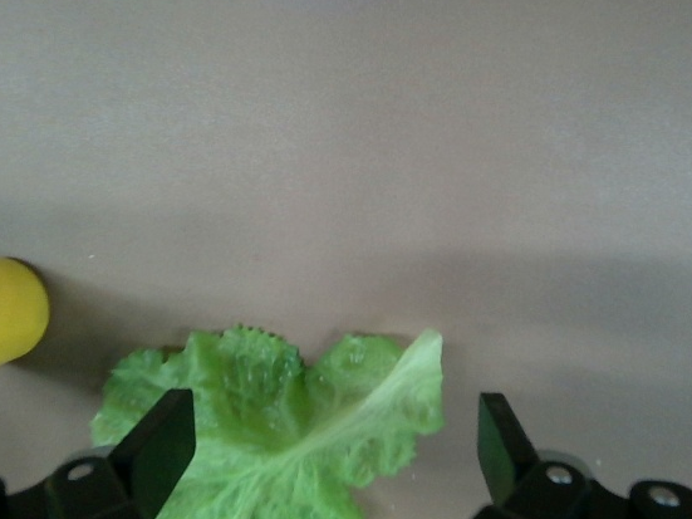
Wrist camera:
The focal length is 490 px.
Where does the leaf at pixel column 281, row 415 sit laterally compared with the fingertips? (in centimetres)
left 3 cm
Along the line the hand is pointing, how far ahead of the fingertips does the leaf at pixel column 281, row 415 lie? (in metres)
0.04 m
